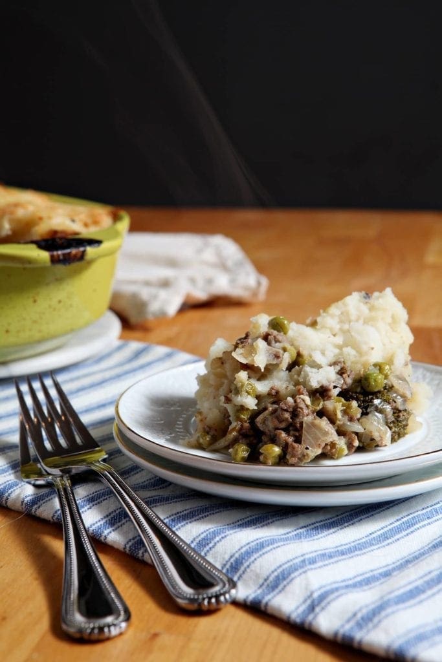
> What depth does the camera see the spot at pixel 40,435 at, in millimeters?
726 mm.
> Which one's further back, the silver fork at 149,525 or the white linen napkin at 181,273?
The white linen napkin.
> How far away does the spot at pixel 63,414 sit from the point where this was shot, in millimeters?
753 mm.
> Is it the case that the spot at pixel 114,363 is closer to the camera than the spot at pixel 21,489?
No.
